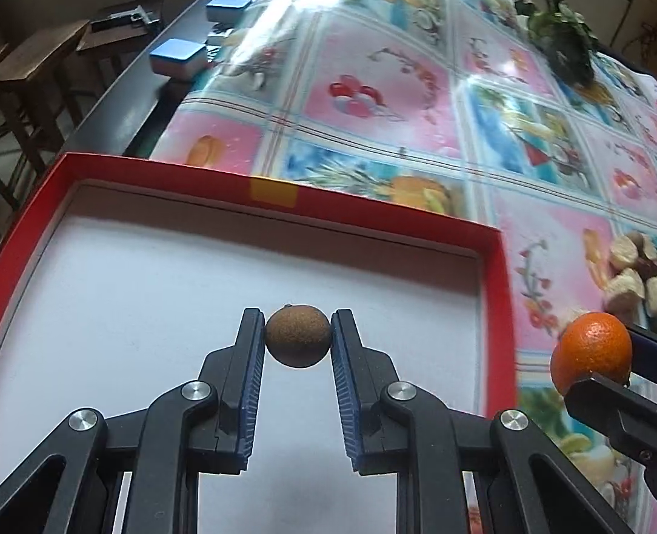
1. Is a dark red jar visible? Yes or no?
No.
